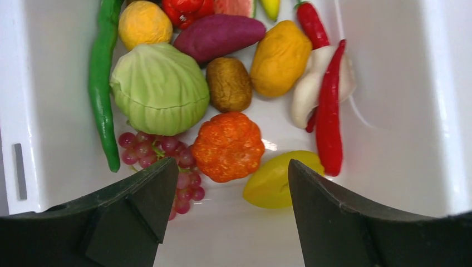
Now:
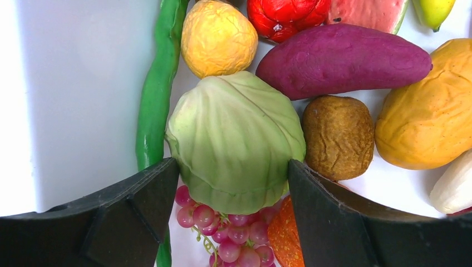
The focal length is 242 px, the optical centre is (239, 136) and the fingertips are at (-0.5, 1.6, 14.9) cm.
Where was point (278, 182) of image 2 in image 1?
[188, 102]
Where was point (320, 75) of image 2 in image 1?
[210, 40]
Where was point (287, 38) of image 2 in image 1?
[189, 25]
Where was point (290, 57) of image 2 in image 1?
[191, 33]
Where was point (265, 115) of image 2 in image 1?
[177, 63]
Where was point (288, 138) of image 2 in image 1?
[194, 79]
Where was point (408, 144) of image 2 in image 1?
[263, 74]
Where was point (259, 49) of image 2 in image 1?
[174, 34]
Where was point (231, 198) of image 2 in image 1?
[158, 112]
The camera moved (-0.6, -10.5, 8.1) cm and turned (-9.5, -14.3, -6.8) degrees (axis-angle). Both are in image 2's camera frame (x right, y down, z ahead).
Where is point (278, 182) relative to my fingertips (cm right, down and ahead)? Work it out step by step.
Match in image 1: (188, 102)
Lens distortion: small
With the camera's turn undone = (188, 102) rotated by (9.5, 14.3, 6.8) degrees = (255, 58)
Shift in y = 58 - 182 = -124 px
Pixels from centre = 58 - 136 = -78 px
Depth = (focal length * move down - pixels from centre * move ahead) / shift = (242 * (-10.5) - (-78) * 8.1) / (-124) = (-2541 - (-631.8)) / (-124) = -1909.2 / (-124) = 15.4 cm
Right of the camera = (x - centre x) * depth / focal length = (278 - 239) * 15.4 / 242 = 2.5 cm
Down from the camera = (y - centre y) * depth / focal length = (182 - 136) * 15.4 / 242 = 2.9 cm
Offset = (right, down, depth) - fingertips = (2.5, 2.9, 15.4) - (-0.5, 1.6, 14.9) = (3.0, 1.3, 0.5) cm
Is that point where the fingertips would close? maybe
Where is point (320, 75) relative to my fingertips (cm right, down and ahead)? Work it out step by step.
Match in image 1: (210, 40)
Lens distortion: small
With the camera's turn undone = (210, 40) rotated by (9.5, 14.3, 6.8) degrees = (286, -11)
Shift in y = -11 - 75 = -86 px
Pixels from centre = -11 - 136 = -147 px
Depth = (focal length * move down - pixels from centre * move ahead) / shift = (242 * (-10.5) - (-147) * 8.1) / (-86) = (-2541 - (-1190.7)) / (-86) = -1350.3 / (-86) = 15.7 cm
Right of the camera = (x - centre x) * depth / focal length = (320 - 239) * 15.7 / 242 = 5.3 cm
Down from the camera = (y - centre y) * depth / focal length = (75 - 136) * 15.7 / 242 = -4.0 cm
Offset = (right, down, depth) - fingertips = (5.3, -4.0, 15.7) - (-0.5, 1.6, 14.9) = (5.8, -5.6, 0.8) cm
Is that point where the fingertips would close? no
